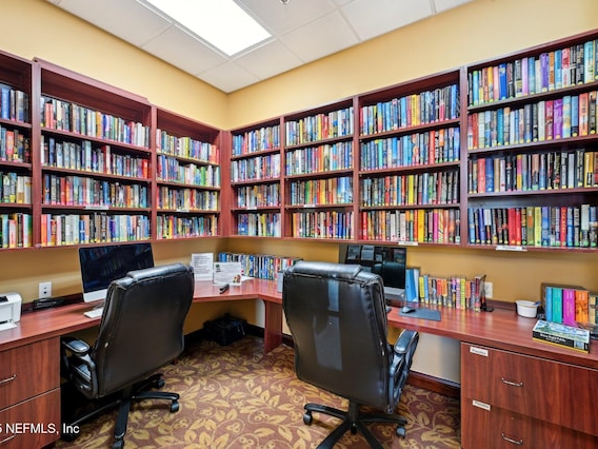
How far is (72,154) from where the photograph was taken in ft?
6.71

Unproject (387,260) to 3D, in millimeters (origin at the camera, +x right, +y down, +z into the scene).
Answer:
(691, 283, 2109)

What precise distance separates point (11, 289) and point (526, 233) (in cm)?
354

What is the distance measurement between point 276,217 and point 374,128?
1276 mm

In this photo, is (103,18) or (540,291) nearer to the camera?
(540,291)

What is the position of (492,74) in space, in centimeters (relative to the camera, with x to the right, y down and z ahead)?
(129, -100, 181)

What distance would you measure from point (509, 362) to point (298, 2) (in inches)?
105

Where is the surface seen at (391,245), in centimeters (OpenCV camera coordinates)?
(77, 17, 227)

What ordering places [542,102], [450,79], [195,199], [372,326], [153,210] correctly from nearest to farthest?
[372,326] < [542,102] < [450,79] < [153,210] < [195,199]

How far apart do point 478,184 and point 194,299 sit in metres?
2.29

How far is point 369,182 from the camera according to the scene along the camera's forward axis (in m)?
2.29

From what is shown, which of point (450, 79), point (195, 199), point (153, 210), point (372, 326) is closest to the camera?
point (372, 326)

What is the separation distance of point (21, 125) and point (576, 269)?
3728 mm

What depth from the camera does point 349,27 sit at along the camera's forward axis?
7.50 ft

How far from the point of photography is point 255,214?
3.09m

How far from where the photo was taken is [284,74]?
300 cm

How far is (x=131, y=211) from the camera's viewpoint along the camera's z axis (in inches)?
98.4

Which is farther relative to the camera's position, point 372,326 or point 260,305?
point 260,305

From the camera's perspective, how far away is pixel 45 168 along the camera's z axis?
188 centimetres

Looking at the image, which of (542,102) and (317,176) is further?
(317,176)

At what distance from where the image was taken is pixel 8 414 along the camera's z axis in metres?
1.43

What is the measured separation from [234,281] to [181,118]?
1743 mm

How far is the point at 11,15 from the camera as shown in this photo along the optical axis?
1.89 metres
